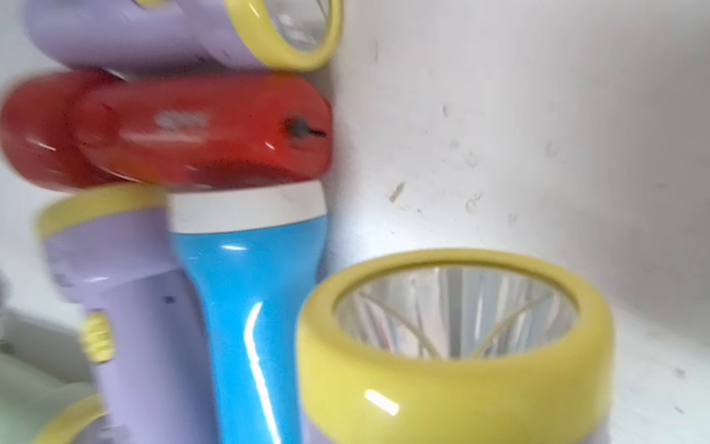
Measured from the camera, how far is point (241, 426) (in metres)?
0.171

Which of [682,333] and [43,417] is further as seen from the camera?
[43,417]

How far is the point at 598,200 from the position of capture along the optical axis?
0.437 feet

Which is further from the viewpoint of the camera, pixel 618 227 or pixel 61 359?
pixel 61 359

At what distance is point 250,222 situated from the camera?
150 mm

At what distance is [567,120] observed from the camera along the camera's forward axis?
0.447 feet

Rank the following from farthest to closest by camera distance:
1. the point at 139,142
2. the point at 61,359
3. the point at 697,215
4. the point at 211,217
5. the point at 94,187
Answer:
the point at 61,359
the point at 94,187
the point at 139,142
the point at 211,217
the point at 697,215

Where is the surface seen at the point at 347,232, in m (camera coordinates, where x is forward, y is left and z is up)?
(0.181, 0.001, -0.003)

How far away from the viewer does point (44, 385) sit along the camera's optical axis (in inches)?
9.51

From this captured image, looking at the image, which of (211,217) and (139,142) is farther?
(139,142)

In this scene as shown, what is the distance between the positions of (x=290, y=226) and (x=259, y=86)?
0.041 meters

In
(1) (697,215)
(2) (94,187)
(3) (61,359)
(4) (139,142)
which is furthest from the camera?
(3) (61,359)

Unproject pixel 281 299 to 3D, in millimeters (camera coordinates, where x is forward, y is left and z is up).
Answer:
(159, 21, -23)

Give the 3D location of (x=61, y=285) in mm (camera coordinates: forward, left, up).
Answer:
(195, 99, -21)

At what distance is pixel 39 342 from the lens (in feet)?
0.921

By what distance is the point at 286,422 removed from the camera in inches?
6.50

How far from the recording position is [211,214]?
0.151 meters

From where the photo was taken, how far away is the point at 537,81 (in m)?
0.140

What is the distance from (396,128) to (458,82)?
0.026 m

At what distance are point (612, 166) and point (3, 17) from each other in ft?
0.966

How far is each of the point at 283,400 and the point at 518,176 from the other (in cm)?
10.1

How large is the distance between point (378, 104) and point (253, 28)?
0.045 m

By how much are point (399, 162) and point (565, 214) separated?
59 mm
